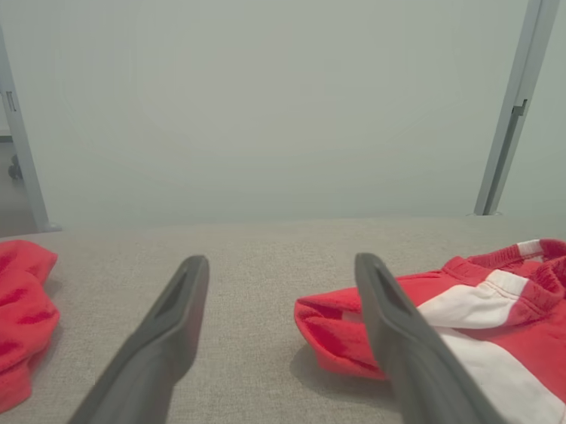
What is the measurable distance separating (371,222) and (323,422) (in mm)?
315

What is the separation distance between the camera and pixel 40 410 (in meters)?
0.215

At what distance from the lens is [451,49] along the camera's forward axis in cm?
72.0

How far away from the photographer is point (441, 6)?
68.8 centimetres

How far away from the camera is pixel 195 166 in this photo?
2.459 ft

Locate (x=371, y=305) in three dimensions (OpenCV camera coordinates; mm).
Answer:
(21, 23, 88)

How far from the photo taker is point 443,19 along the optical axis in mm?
697

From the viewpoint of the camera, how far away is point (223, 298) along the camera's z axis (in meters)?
0.316

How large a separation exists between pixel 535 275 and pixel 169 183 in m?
0.650

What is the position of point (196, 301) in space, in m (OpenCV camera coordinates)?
(-0.021, 0.022, 0.088)

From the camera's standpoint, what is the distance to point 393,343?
0.075 metres

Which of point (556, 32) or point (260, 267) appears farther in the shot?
point (556, 32)

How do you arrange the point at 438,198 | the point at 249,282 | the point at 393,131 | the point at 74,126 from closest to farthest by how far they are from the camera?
1. the point at 249,282
2. the point at 74,126
3. the point at 393,131
4. the point at 438,198

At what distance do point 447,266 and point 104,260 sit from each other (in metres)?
0.326

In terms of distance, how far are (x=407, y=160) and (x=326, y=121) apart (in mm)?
198

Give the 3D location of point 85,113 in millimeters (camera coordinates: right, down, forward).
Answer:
(-358, -179, 687)

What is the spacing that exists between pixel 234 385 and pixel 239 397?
0.033 ft

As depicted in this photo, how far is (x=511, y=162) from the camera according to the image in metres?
0.827

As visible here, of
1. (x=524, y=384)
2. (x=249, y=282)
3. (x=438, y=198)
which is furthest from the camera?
(x=438, y=198)

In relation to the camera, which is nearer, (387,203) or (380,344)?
(380,344)

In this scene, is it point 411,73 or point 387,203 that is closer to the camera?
point 411,73

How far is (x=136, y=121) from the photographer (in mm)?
703

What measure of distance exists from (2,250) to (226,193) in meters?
0.491
